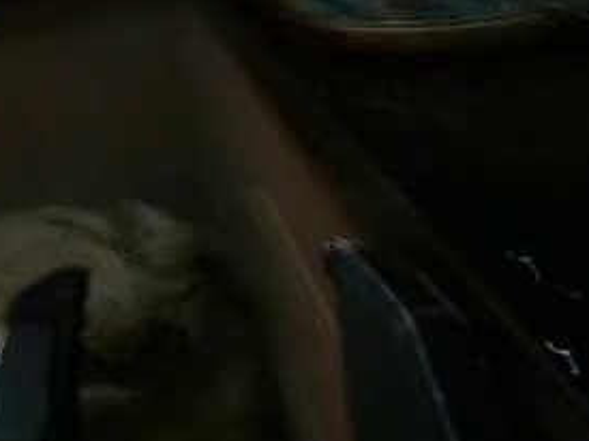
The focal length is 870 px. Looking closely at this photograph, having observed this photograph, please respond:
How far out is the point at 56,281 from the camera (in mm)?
114

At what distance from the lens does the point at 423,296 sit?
0.094 metres

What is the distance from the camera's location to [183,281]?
48.59 inches

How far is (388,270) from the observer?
9.9 cm

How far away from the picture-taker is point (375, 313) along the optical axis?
96mm

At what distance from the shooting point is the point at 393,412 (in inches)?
3.46

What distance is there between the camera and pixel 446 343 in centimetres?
8.8

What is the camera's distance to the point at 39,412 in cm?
7.9

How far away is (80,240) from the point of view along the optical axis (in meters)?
1.203
